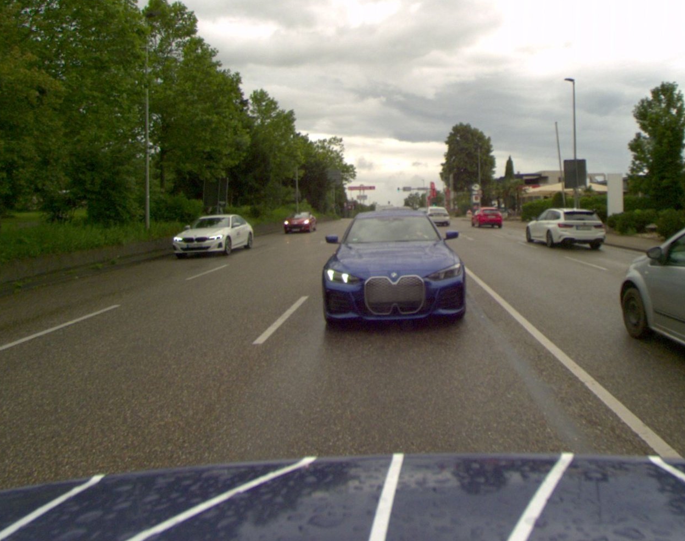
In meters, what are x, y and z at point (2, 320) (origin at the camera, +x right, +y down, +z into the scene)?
(-5.64, 0.75, 9.38)

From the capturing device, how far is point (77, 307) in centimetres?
1013

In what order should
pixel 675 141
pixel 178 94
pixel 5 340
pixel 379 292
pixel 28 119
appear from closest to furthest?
pixel 379 292
pixel 5 340
pixel 28 119
pixel 178 94
pixel 675 141

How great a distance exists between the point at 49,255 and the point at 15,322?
5390 mm

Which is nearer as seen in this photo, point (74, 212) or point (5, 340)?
point (5, 340)

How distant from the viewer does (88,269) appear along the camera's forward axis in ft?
50.3

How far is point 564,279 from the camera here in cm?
1041

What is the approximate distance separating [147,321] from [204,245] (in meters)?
9.61

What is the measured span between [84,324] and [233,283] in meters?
3.94

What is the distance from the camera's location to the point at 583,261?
45.6 feet

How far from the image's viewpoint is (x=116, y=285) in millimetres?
12731

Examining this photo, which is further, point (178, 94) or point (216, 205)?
point (216, 205)

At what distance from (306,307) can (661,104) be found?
42963mm

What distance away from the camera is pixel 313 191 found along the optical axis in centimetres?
6573

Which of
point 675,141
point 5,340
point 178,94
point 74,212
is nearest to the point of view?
point 5,340

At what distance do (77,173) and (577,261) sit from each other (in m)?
16.3

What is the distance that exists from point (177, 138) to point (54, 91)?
506 inches

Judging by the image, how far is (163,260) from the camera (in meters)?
18.8

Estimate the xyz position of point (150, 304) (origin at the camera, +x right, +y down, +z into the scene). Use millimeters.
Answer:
(-3447, 550, 9892)

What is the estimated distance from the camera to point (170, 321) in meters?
8.29

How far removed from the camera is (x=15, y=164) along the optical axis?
11406 mm

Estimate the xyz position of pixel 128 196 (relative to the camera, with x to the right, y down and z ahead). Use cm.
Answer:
(-729, -267, 1820)

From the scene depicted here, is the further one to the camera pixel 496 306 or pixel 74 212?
pixel 74 212
